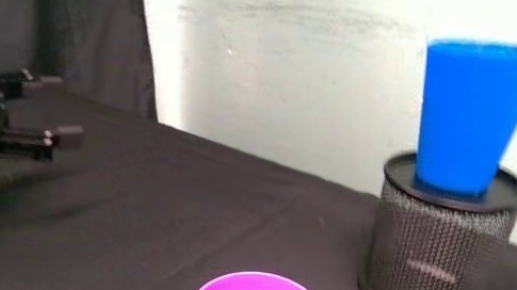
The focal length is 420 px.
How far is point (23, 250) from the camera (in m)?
0.357
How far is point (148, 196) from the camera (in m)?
0.448
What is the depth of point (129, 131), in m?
0.632
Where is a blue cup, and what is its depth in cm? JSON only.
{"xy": [480, 85], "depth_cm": 22.0}
